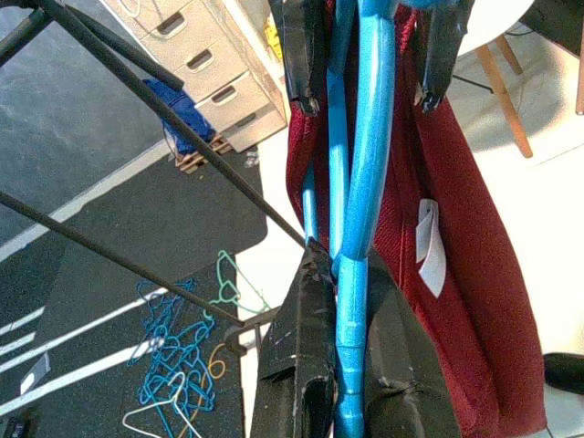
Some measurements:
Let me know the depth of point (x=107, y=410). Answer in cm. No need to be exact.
116 centimetres

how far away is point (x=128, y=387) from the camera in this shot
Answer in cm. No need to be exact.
117 centimetres

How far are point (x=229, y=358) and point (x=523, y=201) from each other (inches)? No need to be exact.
35 inches

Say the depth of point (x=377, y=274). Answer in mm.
81 millimetres

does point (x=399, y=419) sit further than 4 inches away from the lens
Nope

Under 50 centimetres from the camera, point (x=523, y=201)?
Nope

